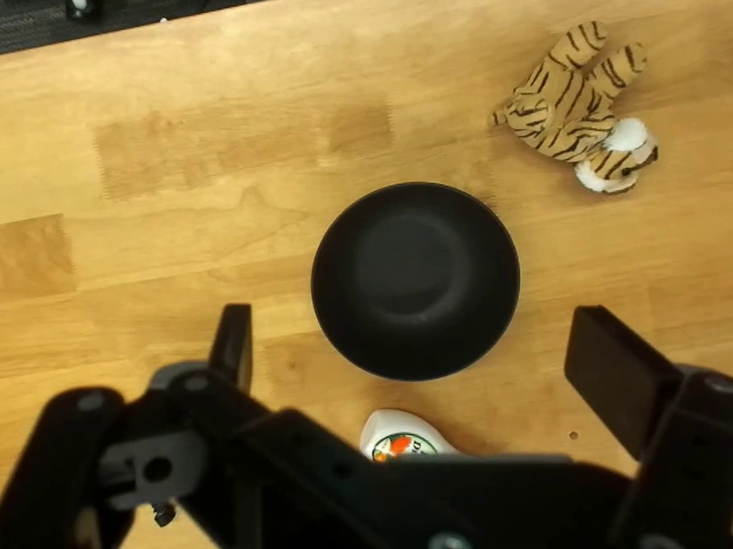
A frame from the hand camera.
1. Moving the black bowl located at [414, 288] toward the toy: is that a move to the left or to the right in this view?
Options: right | left
right
2. Is the width of the black bowl located at [414, 288] small enough for fingers that open to 0.08 meters?
Options: No | Yes
No
3. From the black bowl located at [414, 288], which vertical direction in the image leads to the toy? Say up or down.
Options: up | down
up
